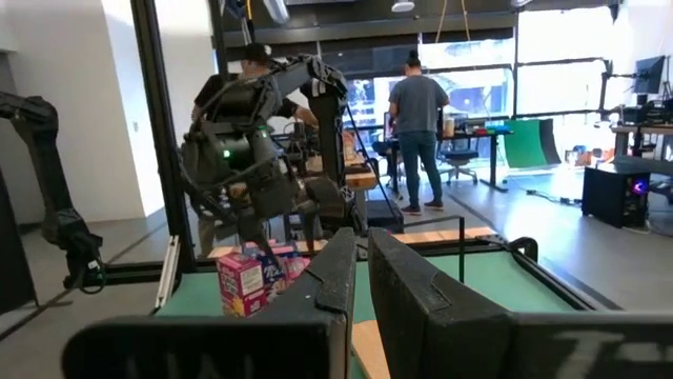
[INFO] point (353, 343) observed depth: 44 centimetres
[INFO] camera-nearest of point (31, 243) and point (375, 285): point (375, 285)
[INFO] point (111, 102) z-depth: 278 centimetres
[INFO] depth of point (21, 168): 263 centimetres
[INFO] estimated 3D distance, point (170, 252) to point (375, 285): 72 centimetres
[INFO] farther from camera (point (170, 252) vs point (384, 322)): point (170, 252)
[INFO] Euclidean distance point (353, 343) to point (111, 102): 311 centimetres
